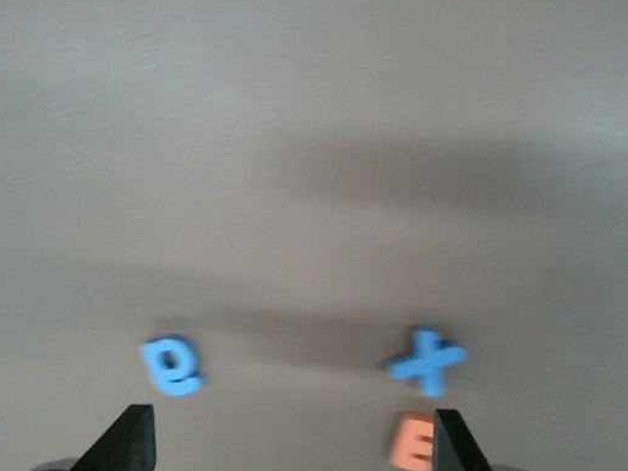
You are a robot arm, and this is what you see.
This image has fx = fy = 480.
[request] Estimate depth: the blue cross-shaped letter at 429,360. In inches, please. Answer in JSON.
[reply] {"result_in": 9.5}
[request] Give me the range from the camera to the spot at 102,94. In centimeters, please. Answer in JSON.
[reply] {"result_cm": 22.9}
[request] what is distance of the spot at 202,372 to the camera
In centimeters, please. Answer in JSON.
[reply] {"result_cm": 26.0}
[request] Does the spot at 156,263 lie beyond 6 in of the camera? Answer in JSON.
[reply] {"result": true}
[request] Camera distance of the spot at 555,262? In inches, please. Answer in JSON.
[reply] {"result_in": 9.4}
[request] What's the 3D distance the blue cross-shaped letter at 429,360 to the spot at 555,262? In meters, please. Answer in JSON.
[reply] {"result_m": 0.082}
